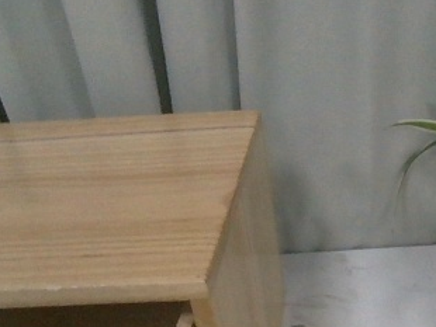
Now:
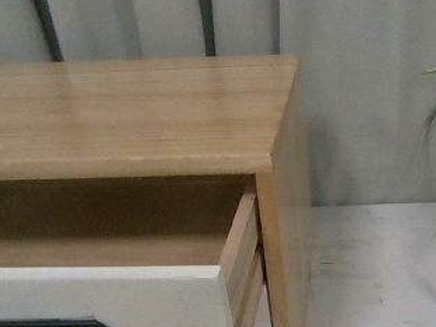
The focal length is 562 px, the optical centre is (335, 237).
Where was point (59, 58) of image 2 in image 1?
[2, 114]
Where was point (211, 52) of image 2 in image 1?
[166, 105]
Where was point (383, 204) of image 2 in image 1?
[360, 250]
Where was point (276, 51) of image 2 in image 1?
[235, 102]
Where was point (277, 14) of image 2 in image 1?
[236, 63]
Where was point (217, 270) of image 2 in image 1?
out of view
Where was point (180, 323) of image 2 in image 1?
out of view
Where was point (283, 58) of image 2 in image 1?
[240, 116]
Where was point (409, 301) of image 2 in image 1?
out of view
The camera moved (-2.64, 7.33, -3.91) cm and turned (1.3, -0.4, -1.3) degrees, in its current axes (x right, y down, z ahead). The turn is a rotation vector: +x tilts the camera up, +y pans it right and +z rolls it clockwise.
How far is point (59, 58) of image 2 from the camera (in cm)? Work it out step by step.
Same point in image 1: (2, 114)
Lens distortion: too large to triangulate
Depth ≈ 59.0 cm
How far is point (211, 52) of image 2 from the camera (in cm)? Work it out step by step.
Same point in image 1: (166, 105)
Lens distortion: small
Without the rotation = (166, 105) rotated by (-1.3, 0.4, 1.3) degrees = (174, 115)
Disparity in y = 115 - 52 = 63 px
Pixels from centre = 115 - 237 = -122 px
Depth = (focal length × move down - pixels from centre × move ahead) / disparity = (562 × 7.33 - (-122) × (-3.91)) / 63 = (4119.46 - 477.02) / 63 = 3642.44 / 63 = 57.8 cm
